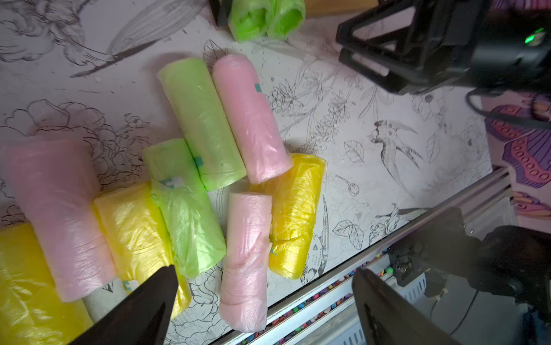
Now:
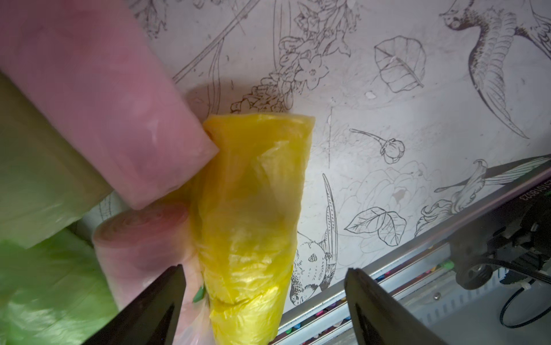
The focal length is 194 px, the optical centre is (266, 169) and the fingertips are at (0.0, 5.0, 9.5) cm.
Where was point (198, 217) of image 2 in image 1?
[278, 194]
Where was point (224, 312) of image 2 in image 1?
[282, 245]
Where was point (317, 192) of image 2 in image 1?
[320, 204]
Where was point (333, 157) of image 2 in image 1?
[327, 186]
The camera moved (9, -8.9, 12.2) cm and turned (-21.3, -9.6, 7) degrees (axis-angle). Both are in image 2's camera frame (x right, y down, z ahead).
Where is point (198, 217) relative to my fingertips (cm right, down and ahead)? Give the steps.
Same point in image 1: (278, 194)
Lens distortion: small
With the camera's turn undone = (278, 194) rotated by (21.3, 9.6, -7) degrees = (311, 117)
Disparity in x = 311 - 198 = 113 px
Pixels from centre = 311 - 266 = 45 px
Depth = (focal length × move right - pixels from centre × move ahead) / disparity = (194 × 9 - 45 × 12.2) / 113 = (1746 - 549) / 113 = 1197 / 113 = 10.6 cm
Right of the camera = (x - centre x) × depth / focal length = (198 - 266) × 10.6 / 194 = -3.7 cm
Down from the camera = (y - centre y) × depth / focal length = (217 - 169) × 10.6 / 194 = 2.6 cm
From the fingertips = (right, down, depth) - fingertips = (-3.7, 2.6, 10.6) - (0.0, 5.0, 9.5) = (-3.7, -2.4, 1.1) cm
Between the fingers? no
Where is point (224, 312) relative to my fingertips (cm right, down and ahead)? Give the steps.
Same point in image 1: (282, 245)
Lens distortion: small
With the camera's turn undone = (282, 245) rotated by (21.3, 9.6, -7) degrees = (318, 166)
Disparity in y = 166 - 312 = -146 px
Pixels from centre = 166 - 169 = -3 px
Depth = (focal length × move down - pixels from centre × move ahead) / disparity = (194 × (-8.9) - (-3) × 12.2) / (-146) = (-1726.6 - (-36.6)) / (-146) = -1690 / (-146) = 11.6 cm
Right of the camera ≈ -2.5 cm
Down from the camera ≈ 8.1 cm
From the fingertips = (right, down, depth) - fingertips = (-2.5, 8.1, 11.6) - (0.0, 5.0, 9.5) = (-2.5, 3.1, 2.1) cm
Between the fingers? no
